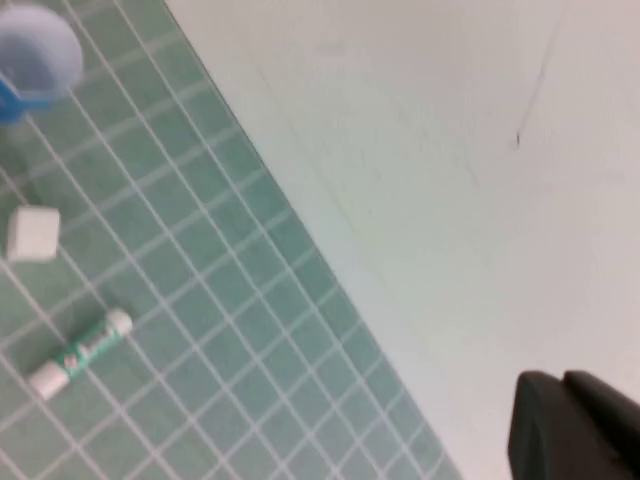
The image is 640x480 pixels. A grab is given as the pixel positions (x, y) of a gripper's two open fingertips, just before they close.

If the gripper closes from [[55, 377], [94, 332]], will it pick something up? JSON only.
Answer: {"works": false, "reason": "too_narrow"}

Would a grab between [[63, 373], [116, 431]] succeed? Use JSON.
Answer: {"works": false, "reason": "finger_hits_object"}

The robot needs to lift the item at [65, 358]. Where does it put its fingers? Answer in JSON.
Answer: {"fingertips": [[62, 330], [96, 370]]}

